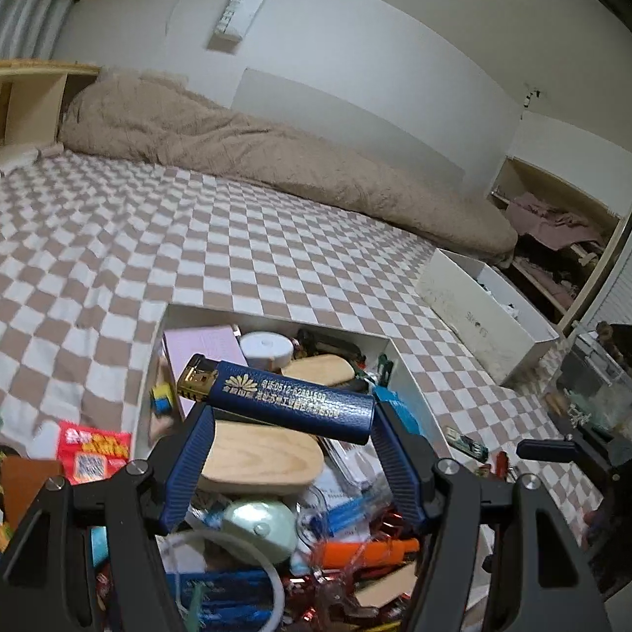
Suppose the blue lighter and the red packet near (x=89, y=453) swapped positions. From the camera's view, which side of the red packet near (x=89, y=453) would the blue lighter sit on, left or right? left
If something struck the red packet near (x=89, y=453) on its left as seen in the photo, would the red packet near (x=89, y=453) move toward the middle or the edge of the frame? the middle
If a radar at the camera scanned the scene, which of the blue lighter or the red packet near (x=89, y=453) would give the shorter echo delay? the blue lighter
